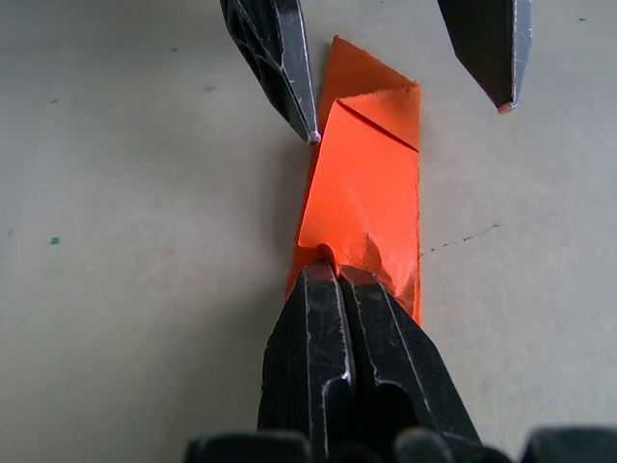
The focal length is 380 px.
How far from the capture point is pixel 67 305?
0.106 meters

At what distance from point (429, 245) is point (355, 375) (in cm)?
6.5

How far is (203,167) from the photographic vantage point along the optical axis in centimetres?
13.4

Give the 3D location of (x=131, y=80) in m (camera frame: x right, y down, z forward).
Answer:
(-0.076, -0.064, 0.161)

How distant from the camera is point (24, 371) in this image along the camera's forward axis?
96 mm

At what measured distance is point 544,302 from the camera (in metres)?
0.107

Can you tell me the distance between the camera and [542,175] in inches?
5.22

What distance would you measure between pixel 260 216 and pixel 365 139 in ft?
0.146

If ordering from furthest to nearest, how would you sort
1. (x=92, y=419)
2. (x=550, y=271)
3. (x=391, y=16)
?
(x=391, y=16)
(x=550, y=271)
(x=92, y=419)

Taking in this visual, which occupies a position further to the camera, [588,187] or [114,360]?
[588,187]

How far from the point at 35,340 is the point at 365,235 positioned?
0.314 feet

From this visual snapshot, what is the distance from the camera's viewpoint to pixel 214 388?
0.307 feet

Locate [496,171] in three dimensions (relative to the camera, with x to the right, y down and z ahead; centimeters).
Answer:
(6.6, -2.0, 13.3)

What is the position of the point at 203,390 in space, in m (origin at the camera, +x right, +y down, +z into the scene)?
(-0.026, 0.040, 0.093)

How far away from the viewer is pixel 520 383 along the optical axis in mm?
94

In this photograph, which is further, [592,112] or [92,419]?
[592,112]

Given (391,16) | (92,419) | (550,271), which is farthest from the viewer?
(391,16)

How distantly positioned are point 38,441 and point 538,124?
18.8 centimetres

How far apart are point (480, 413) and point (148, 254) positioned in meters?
0.101

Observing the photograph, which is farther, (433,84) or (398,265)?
(433,84)

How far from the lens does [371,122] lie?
133mm

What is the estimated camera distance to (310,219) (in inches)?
4.49

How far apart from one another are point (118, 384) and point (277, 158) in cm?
8.5
